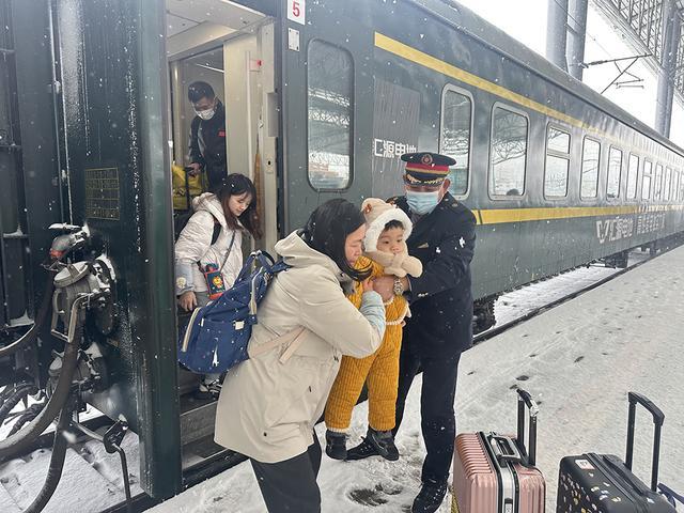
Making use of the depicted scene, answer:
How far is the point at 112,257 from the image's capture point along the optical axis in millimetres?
2426

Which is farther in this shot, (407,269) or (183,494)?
(183,494)

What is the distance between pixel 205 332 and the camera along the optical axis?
1.82m

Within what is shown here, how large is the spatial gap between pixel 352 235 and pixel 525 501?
1308 millimetres

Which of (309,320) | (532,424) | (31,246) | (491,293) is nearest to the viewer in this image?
(309,320)

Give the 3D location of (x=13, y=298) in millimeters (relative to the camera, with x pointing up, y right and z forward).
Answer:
(-196, -1524, 2506)

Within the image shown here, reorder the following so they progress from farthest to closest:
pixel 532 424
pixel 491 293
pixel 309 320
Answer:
pixel 491 293
pixel 532 424
pixel 309 320

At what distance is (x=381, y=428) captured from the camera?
8.62 ft

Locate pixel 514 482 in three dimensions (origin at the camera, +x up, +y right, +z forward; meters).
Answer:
(-0.91, 0.69, 2.17)

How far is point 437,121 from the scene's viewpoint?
4.10m

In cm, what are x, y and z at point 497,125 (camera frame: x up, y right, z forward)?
(119, 141, 490)

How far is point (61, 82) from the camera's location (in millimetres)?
2543

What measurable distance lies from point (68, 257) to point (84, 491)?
1.24 m

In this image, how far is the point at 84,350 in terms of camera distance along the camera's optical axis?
2619mm

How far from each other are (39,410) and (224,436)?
146 cm

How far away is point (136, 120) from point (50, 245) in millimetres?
847

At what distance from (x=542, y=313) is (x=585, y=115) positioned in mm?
2631

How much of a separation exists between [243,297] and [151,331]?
2.22ft

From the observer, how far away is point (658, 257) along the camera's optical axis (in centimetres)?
1489

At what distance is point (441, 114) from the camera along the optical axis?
4137 mm

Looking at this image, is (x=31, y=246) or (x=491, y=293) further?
(x=491, y=293)

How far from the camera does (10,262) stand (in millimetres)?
2479

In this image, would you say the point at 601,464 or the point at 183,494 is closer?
the point at 601,464
